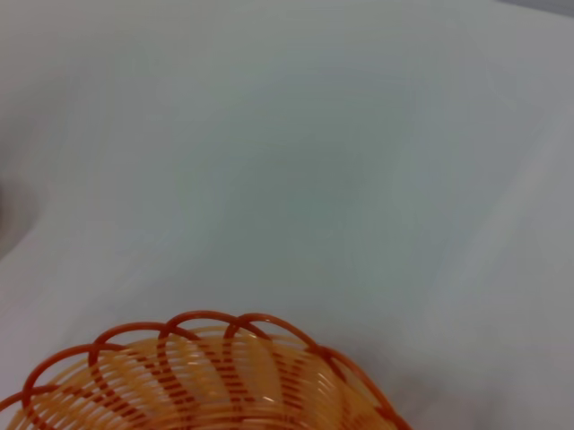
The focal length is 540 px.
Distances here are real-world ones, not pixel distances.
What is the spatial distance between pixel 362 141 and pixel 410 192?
48mm

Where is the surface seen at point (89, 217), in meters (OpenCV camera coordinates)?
(-0.130, 0.001, 0.349)

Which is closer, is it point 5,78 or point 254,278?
point 254,278

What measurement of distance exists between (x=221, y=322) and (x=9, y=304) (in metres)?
0.139

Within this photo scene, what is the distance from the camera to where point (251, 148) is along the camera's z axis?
0.348m

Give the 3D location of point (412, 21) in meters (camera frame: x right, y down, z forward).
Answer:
(0.081, -0.133, 0.373)

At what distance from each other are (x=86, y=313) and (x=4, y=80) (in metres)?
0.248

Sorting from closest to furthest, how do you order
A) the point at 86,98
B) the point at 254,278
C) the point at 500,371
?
the point at 500,371 → the point at 254,278 → the point at 86,98

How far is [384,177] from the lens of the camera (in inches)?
12.21

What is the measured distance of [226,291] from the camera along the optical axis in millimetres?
295

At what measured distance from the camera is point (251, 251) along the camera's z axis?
30.6 cm

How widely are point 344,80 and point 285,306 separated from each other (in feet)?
0.530

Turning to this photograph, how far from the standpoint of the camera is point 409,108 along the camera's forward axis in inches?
13.09

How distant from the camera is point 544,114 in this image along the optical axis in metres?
0.307

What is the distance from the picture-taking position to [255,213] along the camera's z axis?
1.049 feet

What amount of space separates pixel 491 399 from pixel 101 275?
0.724ft

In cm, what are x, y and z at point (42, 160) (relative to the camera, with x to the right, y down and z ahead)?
(-17.7, -3.9, 38.8)

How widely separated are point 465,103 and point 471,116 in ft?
0.035

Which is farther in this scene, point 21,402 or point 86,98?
point 86,98

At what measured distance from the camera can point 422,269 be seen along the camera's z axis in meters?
0.275

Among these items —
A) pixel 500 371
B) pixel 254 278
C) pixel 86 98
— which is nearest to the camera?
pixel 500 371

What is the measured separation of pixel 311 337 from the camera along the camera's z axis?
10.62 inches
